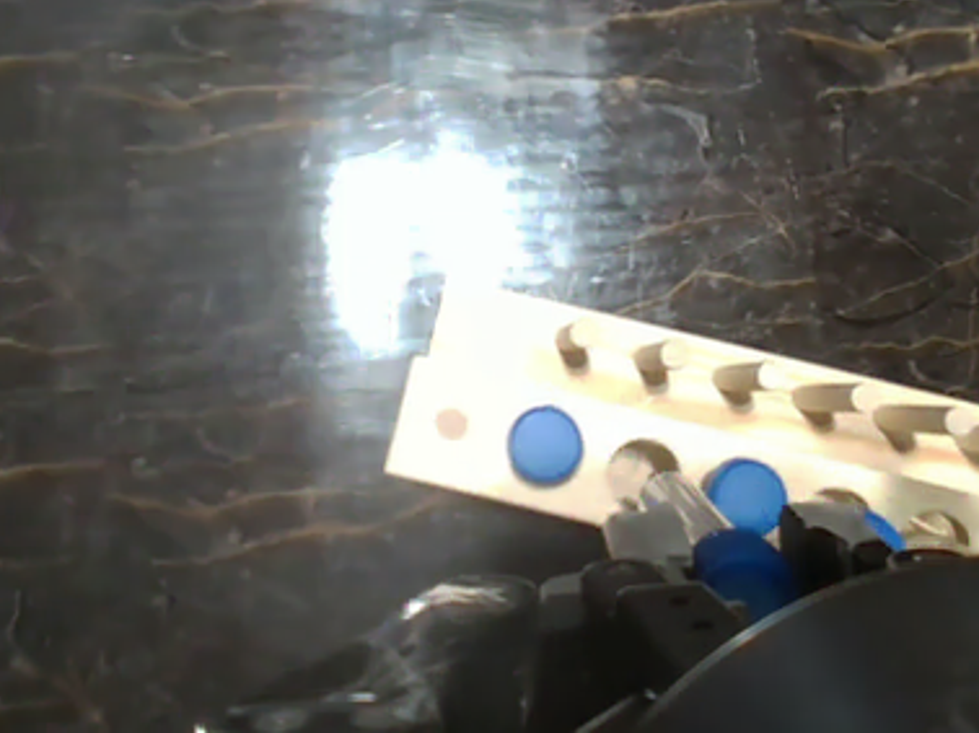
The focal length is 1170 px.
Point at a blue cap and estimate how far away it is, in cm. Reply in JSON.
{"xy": [545, 439], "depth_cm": 31.4}
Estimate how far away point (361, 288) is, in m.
0.425
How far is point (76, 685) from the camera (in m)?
0.410
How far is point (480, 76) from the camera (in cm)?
43.4
